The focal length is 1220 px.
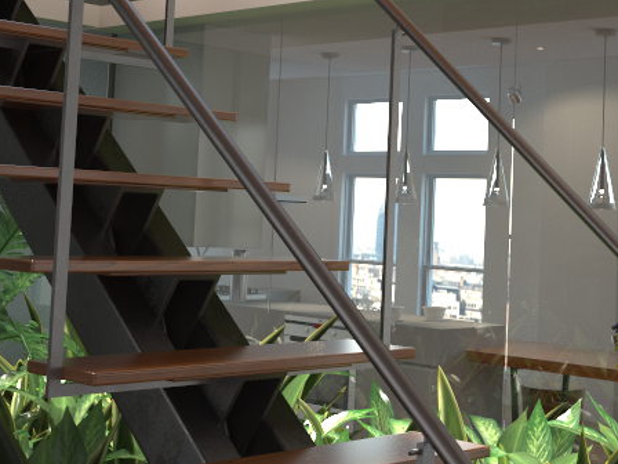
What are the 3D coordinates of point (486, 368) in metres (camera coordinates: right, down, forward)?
(0.61, 0.46, 4.21)

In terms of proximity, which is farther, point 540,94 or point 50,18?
point 50,18

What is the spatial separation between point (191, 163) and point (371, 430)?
6.87 feet

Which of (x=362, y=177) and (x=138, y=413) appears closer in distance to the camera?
(x=138, y=413)

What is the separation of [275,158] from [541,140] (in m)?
1.32

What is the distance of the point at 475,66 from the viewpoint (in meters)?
4.26

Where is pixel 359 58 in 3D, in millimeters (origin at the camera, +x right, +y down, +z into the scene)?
(193, -666, 4672)

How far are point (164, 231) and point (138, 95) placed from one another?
124 inches

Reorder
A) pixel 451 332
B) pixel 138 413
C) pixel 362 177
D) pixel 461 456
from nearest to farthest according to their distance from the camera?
pixel 461 456
pixel 138 413
pixel 451 332
pixel 362 177

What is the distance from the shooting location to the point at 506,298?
13.6 feet

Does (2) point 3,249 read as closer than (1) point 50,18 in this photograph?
Yes

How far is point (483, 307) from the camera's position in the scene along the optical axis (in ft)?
13.8

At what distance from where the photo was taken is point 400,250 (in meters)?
4.50

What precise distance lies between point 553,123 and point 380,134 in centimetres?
79

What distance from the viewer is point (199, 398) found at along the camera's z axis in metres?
2.29

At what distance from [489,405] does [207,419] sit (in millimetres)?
2106

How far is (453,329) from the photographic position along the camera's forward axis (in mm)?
4316

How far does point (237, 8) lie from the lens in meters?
4.97

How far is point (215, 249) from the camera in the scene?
17.3 ft

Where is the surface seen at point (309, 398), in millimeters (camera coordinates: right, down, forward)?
(6, 640, 4833)

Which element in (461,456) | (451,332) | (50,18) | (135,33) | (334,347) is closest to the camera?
(461,456)

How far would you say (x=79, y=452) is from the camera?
9.82 feet

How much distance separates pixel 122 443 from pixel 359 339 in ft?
7.11
